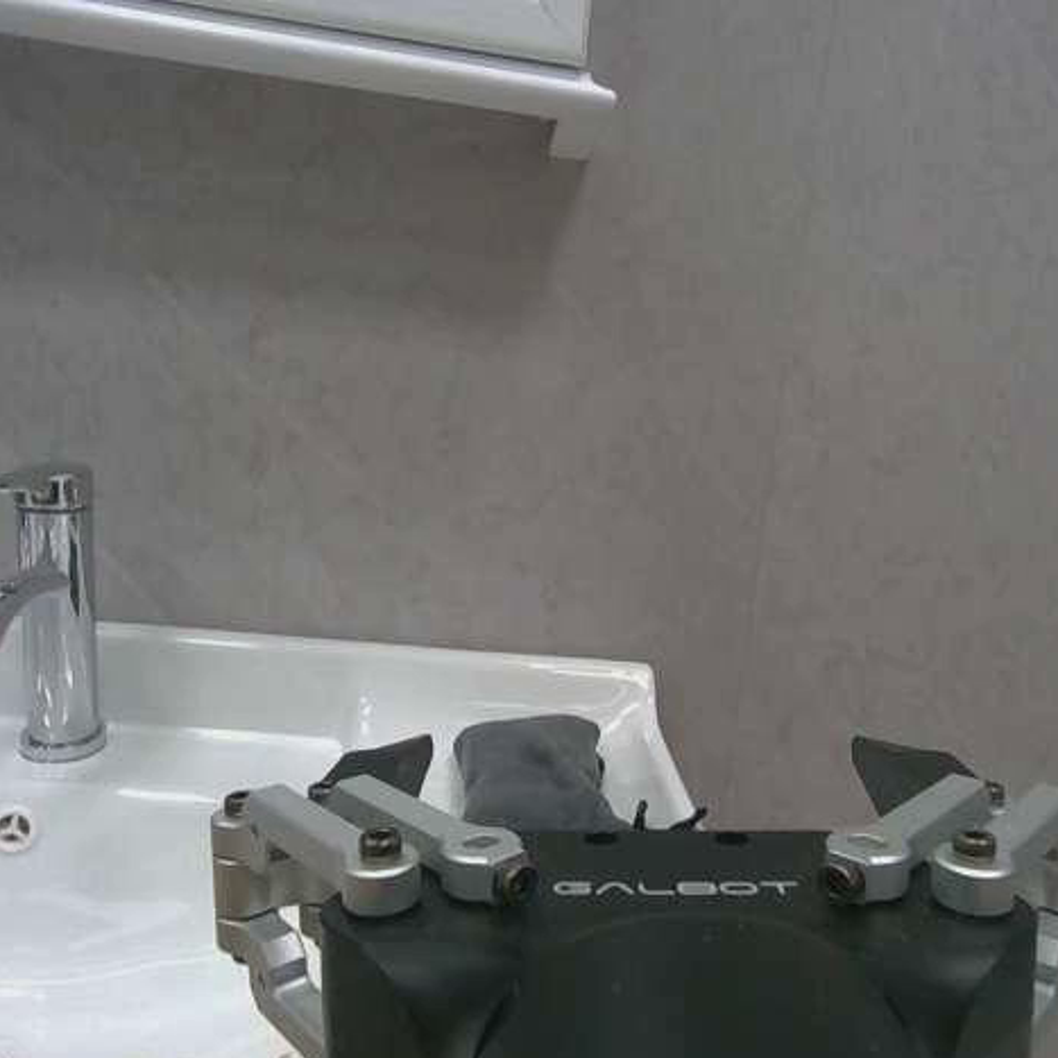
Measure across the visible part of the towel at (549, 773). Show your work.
True size ≈ 9.0 cm
Edges: (459, 777), (603, 772)
Size in pixels = √((603 - 459)² + (777 - 772)²) = 144 px
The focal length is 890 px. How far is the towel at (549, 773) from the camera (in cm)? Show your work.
Distance from the camera = focal length · true size / size in pixels = 890 · 9.0 / 144 = 55.6 cm
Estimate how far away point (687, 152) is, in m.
0.630
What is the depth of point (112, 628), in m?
0.634
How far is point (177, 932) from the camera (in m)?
0.537
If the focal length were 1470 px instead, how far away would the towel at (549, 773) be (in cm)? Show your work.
Distance from the camera = focal length · true size / size in pixels = 1470 · 9.0 / 144 = 91.9 cm
